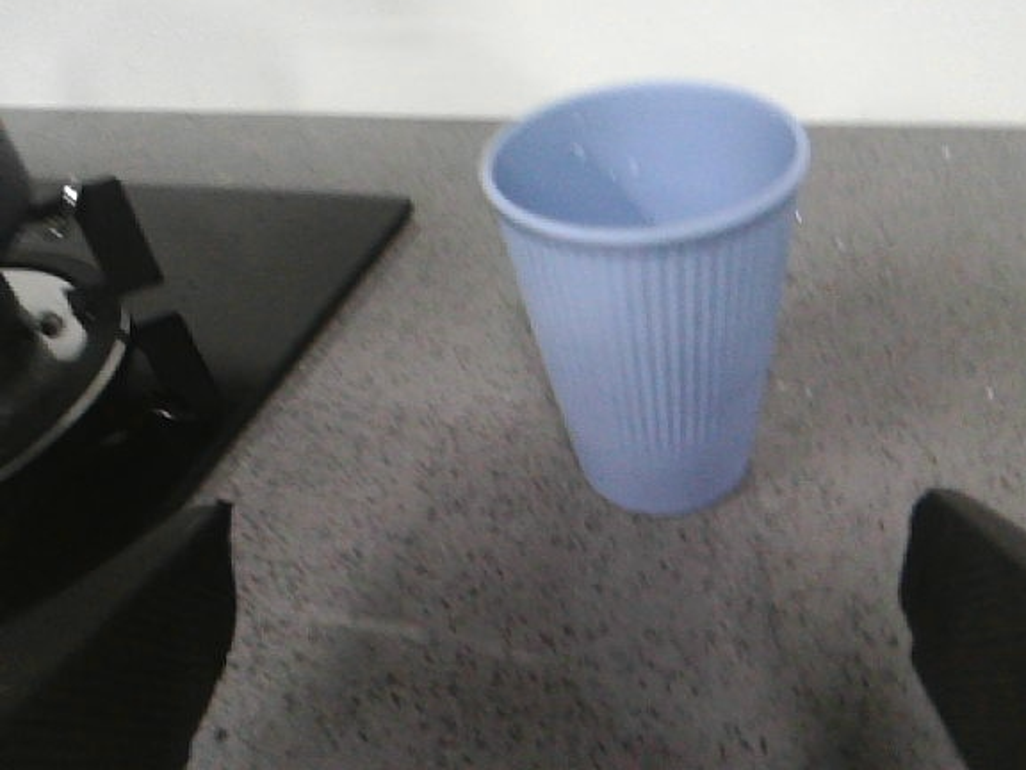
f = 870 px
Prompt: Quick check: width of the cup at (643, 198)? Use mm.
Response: 66

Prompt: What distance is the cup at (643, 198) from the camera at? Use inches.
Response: 10.2

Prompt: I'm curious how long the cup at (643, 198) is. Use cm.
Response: 11.4

